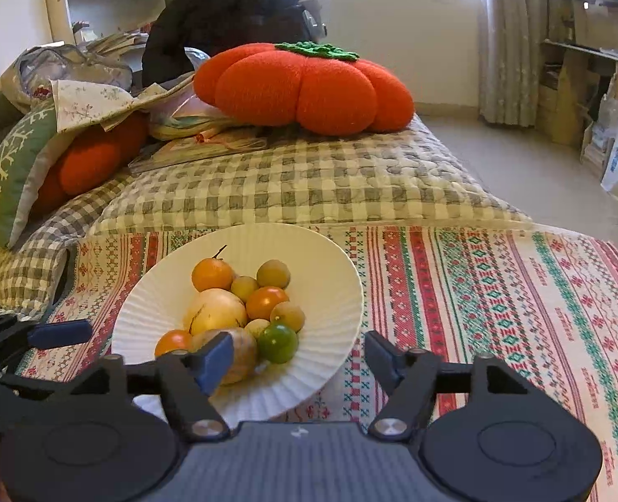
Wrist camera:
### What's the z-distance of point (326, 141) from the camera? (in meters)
around 0.423 m

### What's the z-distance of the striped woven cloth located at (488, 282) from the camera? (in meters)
around 0.272 m

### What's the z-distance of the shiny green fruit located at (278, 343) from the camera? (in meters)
around 0.204 m

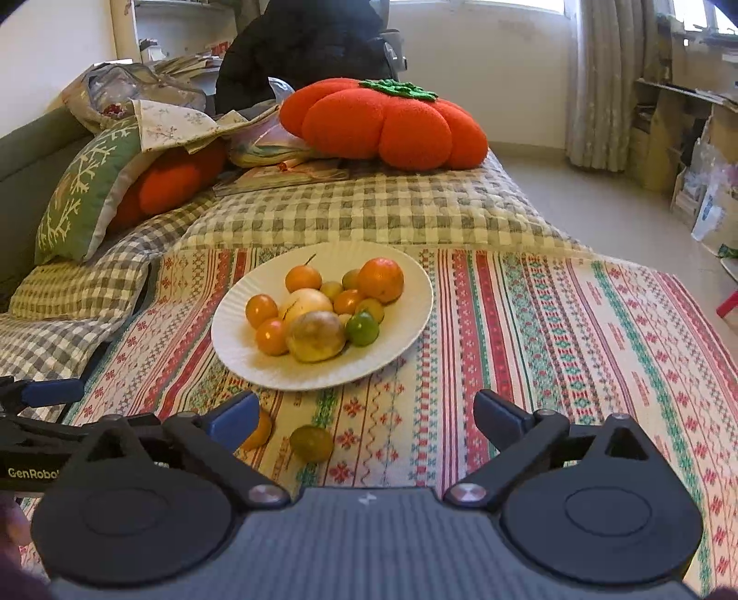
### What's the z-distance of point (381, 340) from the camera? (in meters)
around 0.294 m

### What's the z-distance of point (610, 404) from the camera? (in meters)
around 0.235 m

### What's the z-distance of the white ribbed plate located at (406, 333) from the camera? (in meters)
around 0.281 m

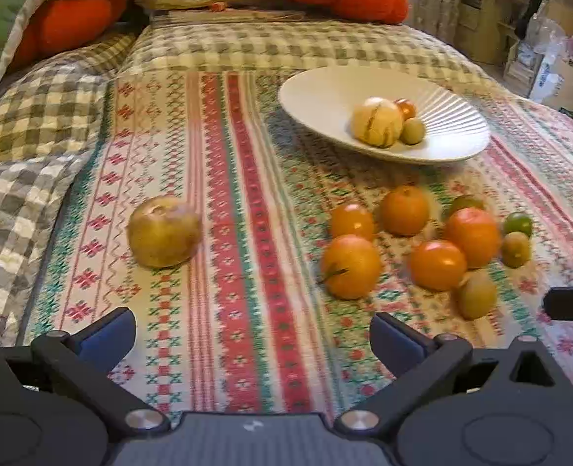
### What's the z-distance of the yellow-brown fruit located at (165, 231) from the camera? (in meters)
around 0.213 m

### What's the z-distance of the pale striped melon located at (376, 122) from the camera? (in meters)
around 0.319 m

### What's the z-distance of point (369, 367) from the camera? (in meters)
around 0.188 m

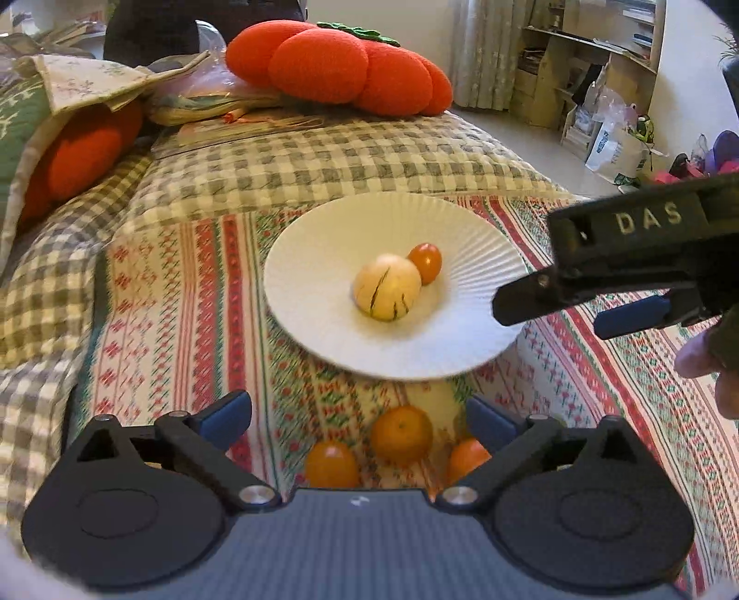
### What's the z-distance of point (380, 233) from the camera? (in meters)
around 0.323 m

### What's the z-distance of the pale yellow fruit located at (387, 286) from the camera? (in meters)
around 0.252 m

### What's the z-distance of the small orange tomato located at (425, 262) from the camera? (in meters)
around 0.285 m

